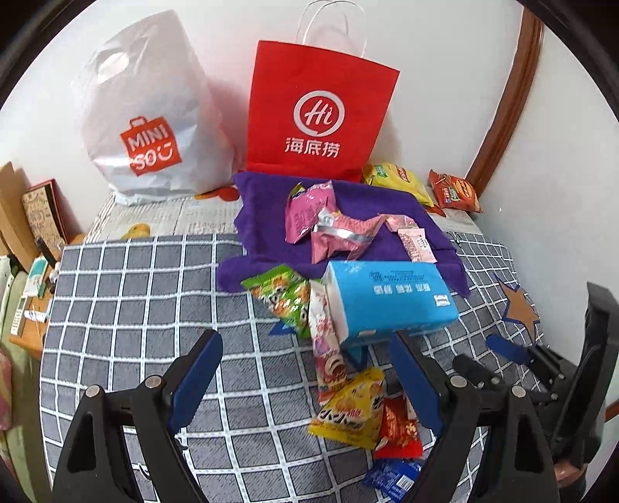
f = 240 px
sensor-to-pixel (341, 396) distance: 19 centimeters
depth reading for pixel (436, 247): 37 centimeters
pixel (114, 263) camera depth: 24 centimeters
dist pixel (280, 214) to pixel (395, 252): 19 centimeters
